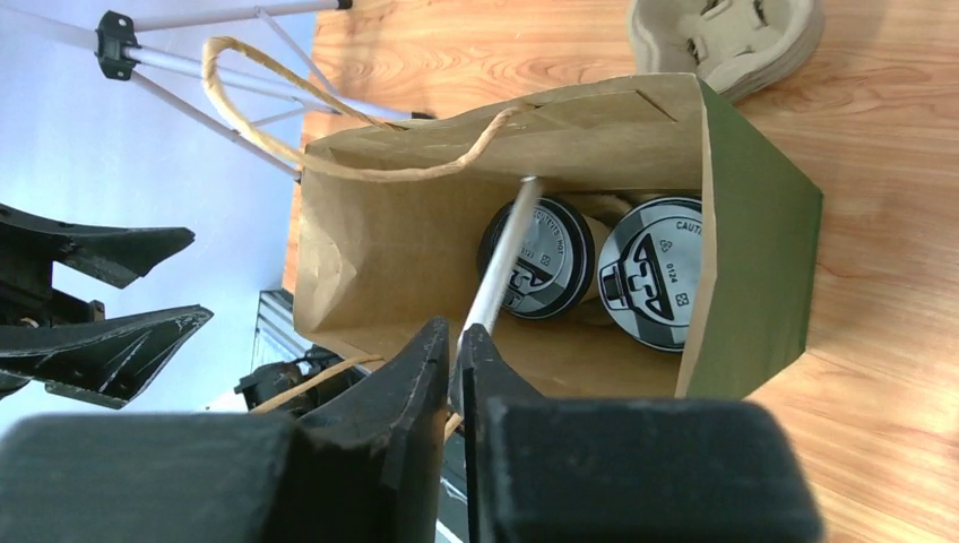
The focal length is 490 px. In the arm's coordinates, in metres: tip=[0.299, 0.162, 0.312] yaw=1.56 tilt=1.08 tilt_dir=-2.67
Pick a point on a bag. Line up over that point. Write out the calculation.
Bag: pixel (628, 136)
Going straight down, the gripper lands at: (657, 303)
Offset right in the picture ≈ 0.015 m (measured parallel to the ground, though from here the point appears left of the landing spot)
Offset up in the picture ≈ 0.076 m
Picture right, in the arm's axes = (cos(yaw), sin(yaw)) = (cos(1.56), sin(1.56)) = (0.011, 1.000)
Picture up, in the arm's axes = (-sin(yaw), cos(yaw)) = (-1.000, 0.011)
Move = offset right × picture right + offset up × picture up = 0.015 × (0.011, 1.000) + 0.076 × (-1.000, 0.011) = (-0.076, 0.016) m
New position = tip + move = (0.299, 0.162) + (-0.076, 0.016) = (0.223, 0.178) m
Distance to move = √((-0.076)² + 0.016²) = 0.078 m
Lined up already (within 0.02 m)? 0.078 ≥ 0.02, so no
